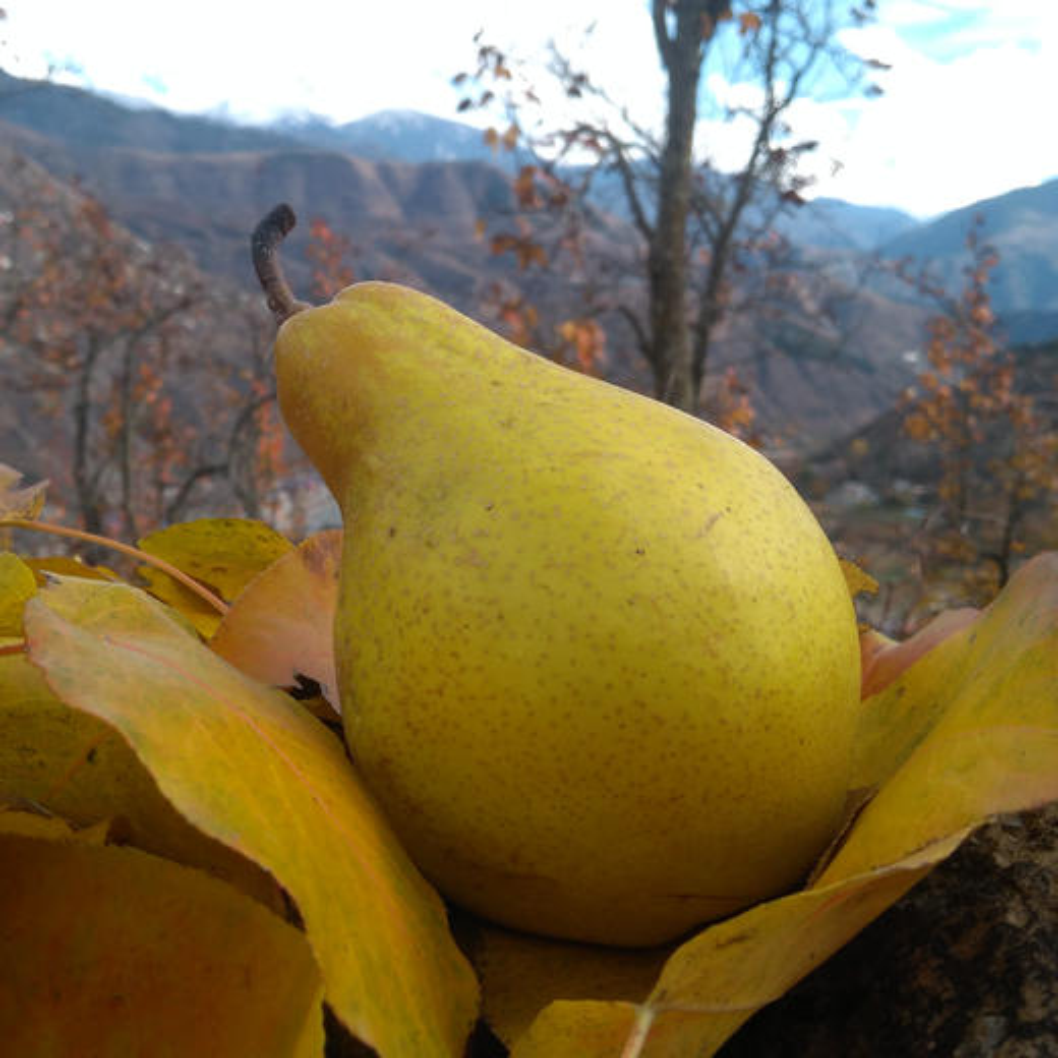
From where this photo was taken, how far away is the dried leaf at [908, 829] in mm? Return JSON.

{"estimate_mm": 187}

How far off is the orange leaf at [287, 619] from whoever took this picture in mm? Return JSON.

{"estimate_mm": 259}

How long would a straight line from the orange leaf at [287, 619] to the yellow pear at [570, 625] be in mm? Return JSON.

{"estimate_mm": 73}

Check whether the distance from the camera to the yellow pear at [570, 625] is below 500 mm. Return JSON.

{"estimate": true}

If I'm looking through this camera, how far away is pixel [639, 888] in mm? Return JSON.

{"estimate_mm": 209}

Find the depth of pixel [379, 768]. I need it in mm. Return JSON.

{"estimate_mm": 214}

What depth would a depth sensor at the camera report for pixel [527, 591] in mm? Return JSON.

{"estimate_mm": 203}

